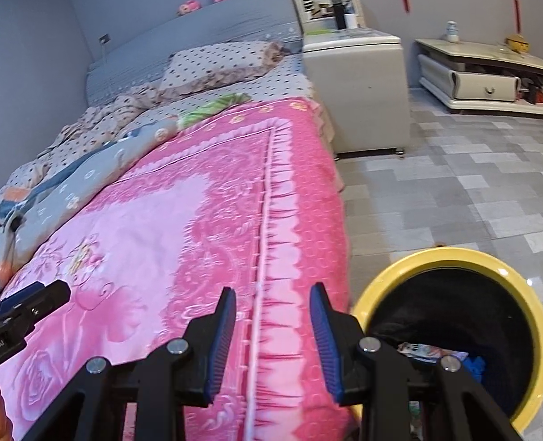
Check which of point <374, 39> and point <334, 279> is farther from the camera. Tell me briefly. That would be point <374, 39>.
the depth at point <403, 167>? Tell me briefly. 120.4 cm from the camera.
From this vantage point, how far off is point <220, 165>? Tell me briefly. Roughly 54.4 cm from the viewpoint.
What's the depth of point <225, 330> in this frame? Tell me briefly. I'd say 9.2 cm.
Is it point <119, 41> or point <491, 319> that's closer to the camera? Tell me briefly. Point <491, 319> is nearer.
